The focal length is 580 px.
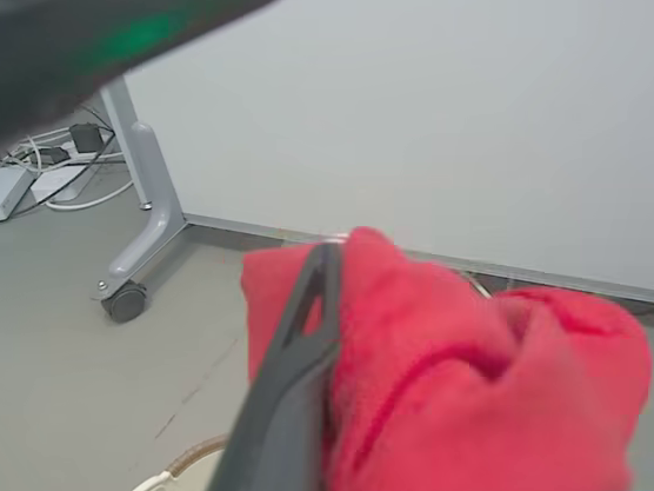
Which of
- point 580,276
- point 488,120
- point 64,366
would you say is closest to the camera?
point 488,120

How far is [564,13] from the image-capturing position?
536 mm

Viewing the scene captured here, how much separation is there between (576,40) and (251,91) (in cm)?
40.1

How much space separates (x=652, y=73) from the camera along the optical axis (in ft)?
1.756

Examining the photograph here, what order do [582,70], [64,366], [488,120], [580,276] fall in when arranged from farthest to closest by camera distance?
[64,366], [580,276], [488,120], [582,70]

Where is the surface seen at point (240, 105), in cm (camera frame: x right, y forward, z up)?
(-11.7, 77.1, 18.8)

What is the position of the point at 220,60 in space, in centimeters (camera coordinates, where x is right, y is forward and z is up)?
(-13.9, 74.2, 23.9)

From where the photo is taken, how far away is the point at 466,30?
0.586 meters

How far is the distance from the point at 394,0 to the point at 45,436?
0.670 meters

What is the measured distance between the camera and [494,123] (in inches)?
25.02

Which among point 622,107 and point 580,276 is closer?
point 622,107

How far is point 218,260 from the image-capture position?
0.970 meters

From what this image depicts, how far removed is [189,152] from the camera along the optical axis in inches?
34.23

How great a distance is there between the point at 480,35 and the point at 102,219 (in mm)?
826

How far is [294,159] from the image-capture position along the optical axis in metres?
0.791

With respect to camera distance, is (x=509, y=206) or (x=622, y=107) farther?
(x=509, y=206)

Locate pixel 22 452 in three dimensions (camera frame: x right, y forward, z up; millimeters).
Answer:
(-375, 721, -255)

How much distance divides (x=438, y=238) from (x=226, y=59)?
362 mm

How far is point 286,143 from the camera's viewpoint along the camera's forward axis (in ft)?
2.558

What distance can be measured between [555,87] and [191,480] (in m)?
0.516

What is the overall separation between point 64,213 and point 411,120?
31.43 inches

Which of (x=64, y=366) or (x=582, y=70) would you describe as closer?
(x=582, y=70)

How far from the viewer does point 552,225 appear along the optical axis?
2.246 feet
